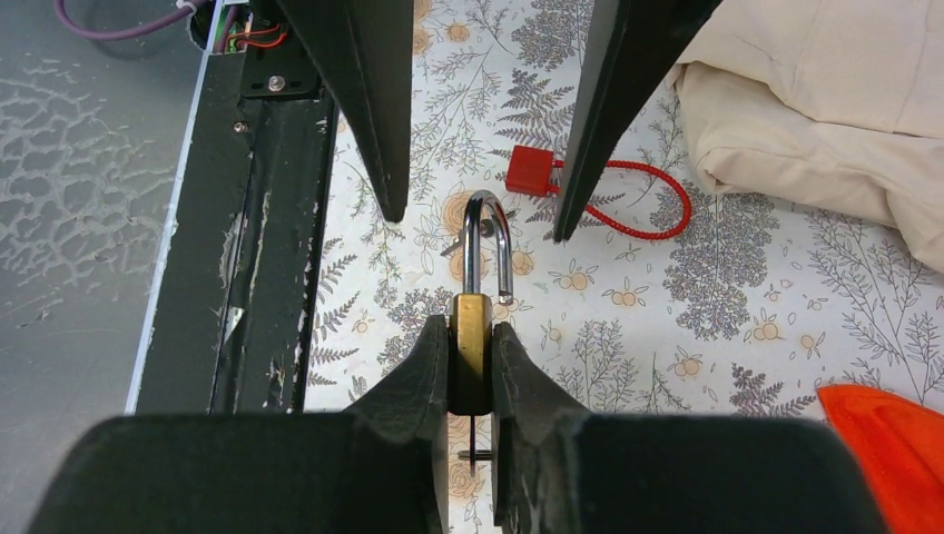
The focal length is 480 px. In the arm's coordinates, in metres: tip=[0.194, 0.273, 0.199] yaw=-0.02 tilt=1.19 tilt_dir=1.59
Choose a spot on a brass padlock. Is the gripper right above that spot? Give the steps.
Brass padlock: pixel (470, 319)
Where the gripper would land: (473, 331)
Offset right in the picture: about 0.002 m
Offset up in the picture: about -0.002 m
Picture right, in the arm's axes = (cos(yaw), sin(yaw)) = (cos(-0.02), sin(-0.02)) = (1.000, -0.020)
Picture up, in the arm's axes = (-sin(yaw), cos(yaw)) = (0.020, 1.000)
Move = offset right * picture right + offset up * picture up = 0.002 * (1.000, -0.020) + (-0.002) * (0.020, 1.000) = (0.002, -0.002) m
Target = tip + move = (0.194, 0.273) + (0.002, -0.002) = (0.196, 0.271) m
Distance to move = sqrt(0.002^2 + (-0.002)^2) = 0.003 m
Lined up (within 0.02 m)? 0.003 < 0.02, so yes
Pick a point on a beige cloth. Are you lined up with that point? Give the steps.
Beige cloth: pixel (807, 78)
Where the gripper would land: (473, 331)
Offset right in the picture: about 0.217 m
Offset up in the picture: about 0.200 m
Picture right, in the arm's axes = (cos(yaw), sin(yaw)) = (cos(-0.02), sin(-0.02)) = (1.000, -0.020)
Picture up, in the arm's axes = (-sin(yaw), cos(yaw)) = (0.020, 1.000)
Move = offset right * picture right + offset up * picture up = 0.217 * (1.000, -0.020) + 0.200 * (0.020, 1.000) = (0.221, 0.196) m
Target = tip + move = (0.194, 0.273) + (0.221, 0.196) = (0.415, 0.469) m
Distance to move = sqrt(0.221^2 + 0.196^2) = 0.295 m
Lined up (within 0.02 m)? 0.295 >= 0.02, so no
